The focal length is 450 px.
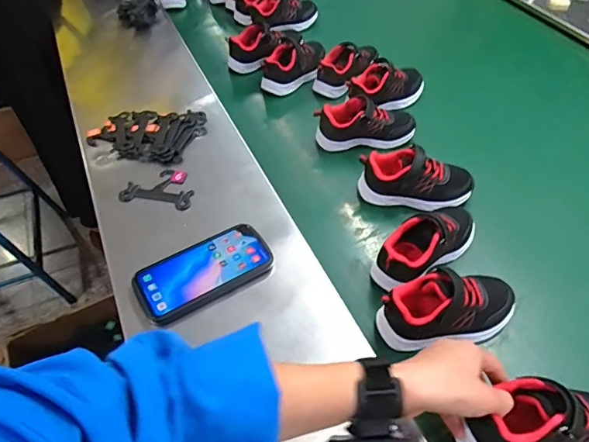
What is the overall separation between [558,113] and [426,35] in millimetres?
351

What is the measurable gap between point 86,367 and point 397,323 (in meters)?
0.322

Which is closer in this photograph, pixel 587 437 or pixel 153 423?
pixel 153 423

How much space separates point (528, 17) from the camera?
3.287 ft

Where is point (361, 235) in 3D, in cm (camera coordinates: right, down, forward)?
(9.5, 2.0, 63.7)

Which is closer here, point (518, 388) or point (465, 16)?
point (518, 388)

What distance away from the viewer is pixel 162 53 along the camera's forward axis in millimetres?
1057

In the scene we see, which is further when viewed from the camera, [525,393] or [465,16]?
[465,16]

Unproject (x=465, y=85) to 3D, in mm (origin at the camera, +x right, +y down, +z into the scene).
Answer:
(390, -309, 1021)

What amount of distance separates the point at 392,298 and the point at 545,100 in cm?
71.9

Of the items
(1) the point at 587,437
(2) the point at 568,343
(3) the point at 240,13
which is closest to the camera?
(1) the point at 587,437

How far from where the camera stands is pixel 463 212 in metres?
0.605

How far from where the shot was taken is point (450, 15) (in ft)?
3.521

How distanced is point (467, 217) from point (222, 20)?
78.1 cm

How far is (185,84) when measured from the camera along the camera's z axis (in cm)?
117.5

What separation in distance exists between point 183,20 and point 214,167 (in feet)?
1.884

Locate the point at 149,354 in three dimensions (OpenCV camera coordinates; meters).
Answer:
(-0.103, 0.096, 0.327)

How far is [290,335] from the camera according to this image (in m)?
0.512

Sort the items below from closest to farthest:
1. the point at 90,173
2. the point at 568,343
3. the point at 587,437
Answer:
the point at 587,437, the point at 568,343, the point at 90,173

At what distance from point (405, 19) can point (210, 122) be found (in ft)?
2.011

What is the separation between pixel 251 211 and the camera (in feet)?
2.039

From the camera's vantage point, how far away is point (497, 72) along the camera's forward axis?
101.5 cm

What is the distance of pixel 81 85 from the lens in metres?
1.190
